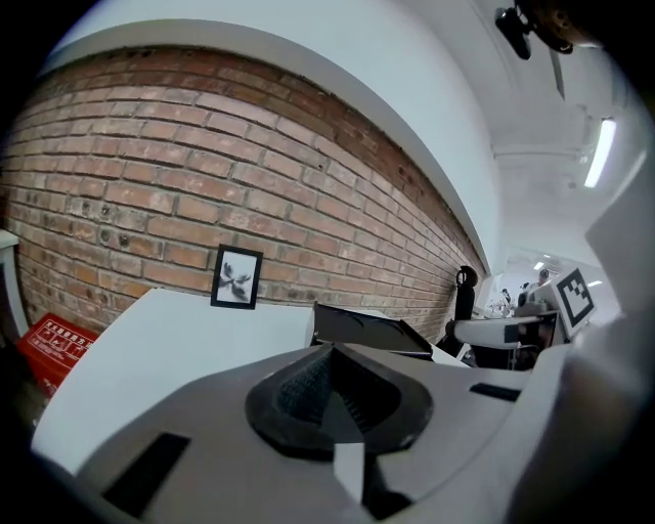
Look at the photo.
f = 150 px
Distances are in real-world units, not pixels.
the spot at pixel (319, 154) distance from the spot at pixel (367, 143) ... 21.1 cm
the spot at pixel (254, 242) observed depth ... 38.1 cm
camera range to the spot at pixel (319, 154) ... 40.6 cm
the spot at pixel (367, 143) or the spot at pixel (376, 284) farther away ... the spot at pixel (376, 284)
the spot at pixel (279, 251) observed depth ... 41.9 cm
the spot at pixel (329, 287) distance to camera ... 52.3 cm
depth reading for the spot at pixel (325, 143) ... 40.6 cm
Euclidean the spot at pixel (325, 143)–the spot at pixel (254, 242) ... 36.6 cm
